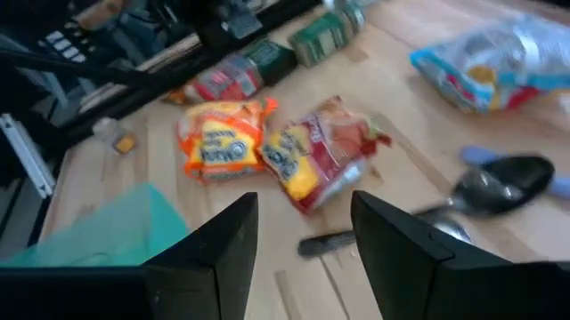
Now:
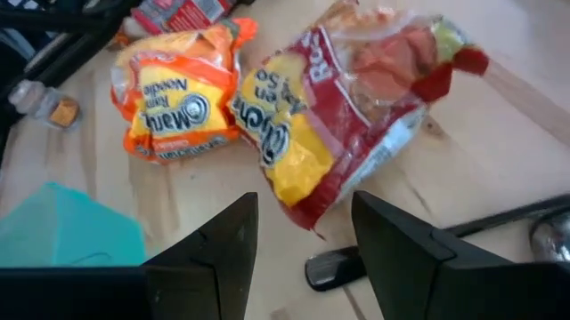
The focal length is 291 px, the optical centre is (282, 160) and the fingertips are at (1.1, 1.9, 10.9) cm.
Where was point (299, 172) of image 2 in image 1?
[301, 184]
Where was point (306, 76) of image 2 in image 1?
[308, 138]
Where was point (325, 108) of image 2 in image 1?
[317, 155]
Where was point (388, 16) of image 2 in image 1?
[350, 115]
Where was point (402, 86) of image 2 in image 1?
[355, 148]
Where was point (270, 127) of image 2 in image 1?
[287, 162]
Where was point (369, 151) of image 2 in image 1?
[337, 178]
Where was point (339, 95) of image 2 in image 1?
[324, 149]
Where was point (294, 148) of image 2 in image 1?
[300, 172]
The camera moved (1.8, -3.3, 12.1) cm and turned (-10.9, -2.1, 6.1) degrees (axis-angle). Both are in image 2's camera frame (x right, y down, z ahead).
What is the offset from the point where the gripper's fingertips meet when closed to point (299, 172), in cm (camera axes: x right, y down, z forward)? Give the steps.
Same point in image 1: (301, 184)
Lens distortion: small
With the camera's turn undone = (301, 184) rotated by (10.9, 2.1, -6.1) degrees = (311, 126)
Parallax in y = 126 - 172 = -46 px
Pixels from centre = 126 - 160 = -34 px
Depth = (focal length * move down - pixels from centre * move ahead) / parallax = (291 * (-3.3) - (-34) * 12.1) / (-46) = (-960.3 - (-411.4)) / (-46) = -548.9 / (-46) = 11.9 cm
Right of the camera = (x - centre x) * depth / focal length = (299 - 282) * 11.9 / 291 = 0.7 cm
Down from the camera = (y - centre y) * depth / focal length = (172 - 160) * 11.9 / 291 = 0.5 cm
Offset = (right, down, depth) - fingertips = (0.7, 0.5, 11.9) - (1.1, 1.9, 10.9) = (-0.4, -1.4, 1.0) cm
Between the fingers? maybe
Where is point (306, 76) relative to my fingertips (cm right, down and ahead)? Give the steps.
Same point in image 1: (308, 138)
Lens distortion: small
With the camera's turn undone = (308, 138) rotated by (10.9, 2.1, -6.1) degrees = (314, 77)
Parallax in x = 314 - 306 = 8 px, too small to triangulate
Estimated depth: about 13.0 cm
Right of the camera = (x - centre x) * depth / focal length = (306 - 282) * 13.0 / 291 = 1.1 cm
Down from the camera = (y - centre y) * depth / focal length = (76 - 160) * 13.0 / 291 = -3.8 cm
Offset = (right, down, depth) - fingertips = (1.1, -3.8, 13.0) - (1.1, 1.9, 10.9) = (0.0, -5.7, 2.1) cm
Between the fingers? no
